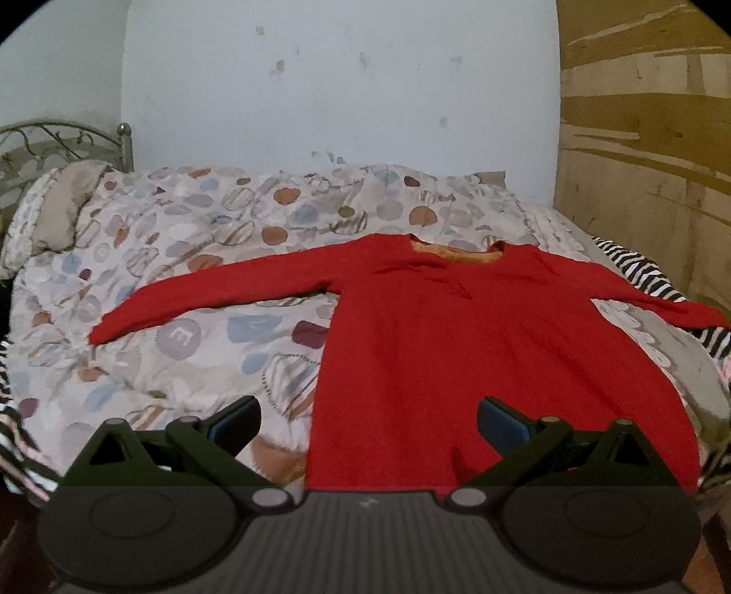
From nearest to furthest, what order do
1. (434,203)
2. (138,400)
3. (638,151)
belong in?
(138,400)
(434,203)
(638,151)

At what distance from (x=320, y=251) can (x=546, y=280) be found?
0.362m

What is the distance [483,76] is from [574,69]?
1.501ft

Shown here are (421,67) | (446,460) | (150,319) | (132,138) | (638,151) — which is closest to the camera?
(446,460)

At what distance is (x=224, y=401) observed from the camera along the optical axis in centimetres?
29.1

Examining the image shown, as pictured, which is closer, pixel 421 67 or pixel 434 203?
pixel 434 203

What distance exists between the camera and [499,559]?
40mm

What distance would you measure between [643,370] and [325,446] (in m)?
0.324

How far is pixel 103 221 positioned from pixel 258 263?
0.496 m

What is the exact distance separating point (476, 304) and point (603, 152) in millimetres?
1194

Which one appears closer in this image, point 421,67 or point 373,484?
point 373,484

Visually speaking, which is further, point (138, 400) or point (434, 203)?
point (434, 203)

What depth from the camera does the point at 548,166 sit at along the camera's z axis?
4.615 ft

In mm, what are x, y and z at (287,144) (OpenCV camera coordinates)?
(-388, -817, 1434)

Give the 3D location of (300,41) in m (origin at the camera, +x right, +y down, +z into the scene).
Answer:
(-0.319, -1.284, 1.172)

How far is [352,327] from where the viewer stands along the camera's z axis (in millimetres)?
355

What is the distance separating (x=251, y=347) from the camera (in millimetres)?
353

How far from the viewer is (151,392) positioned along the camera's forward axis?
30.2cm

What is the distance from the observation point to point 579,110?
1.094 m

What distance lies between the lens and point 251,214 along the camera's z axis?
2.161 feet

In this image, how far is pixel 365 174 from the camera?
2.511 ft

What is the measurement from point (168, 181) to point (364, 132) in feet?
3.212

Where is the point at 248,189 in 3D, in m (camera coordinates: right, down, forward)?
(-0.282, -0.296, 0.717)
